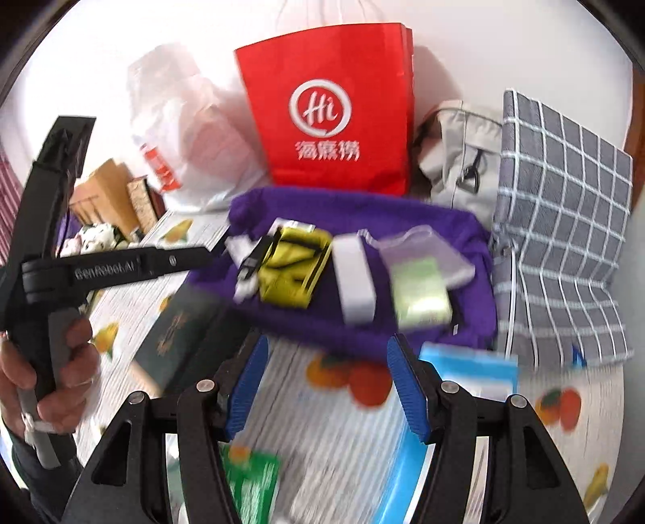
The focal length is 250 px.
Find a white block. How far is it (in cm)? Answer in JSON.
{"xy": [355, 278], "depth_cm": 22.7}
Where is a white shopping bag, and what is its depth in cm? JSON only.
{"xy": [190, 133], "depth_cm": 28.4}
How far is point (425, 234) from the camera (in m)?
0.287
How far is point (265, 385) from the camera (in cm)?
22.6
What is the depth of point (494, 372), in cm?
14.7
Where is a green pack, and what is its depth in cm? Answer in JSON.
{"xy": [421, 294], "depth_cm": 23.2}
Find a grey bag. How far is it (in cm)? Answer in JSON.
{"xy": [460, 161], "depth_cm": 27.9}
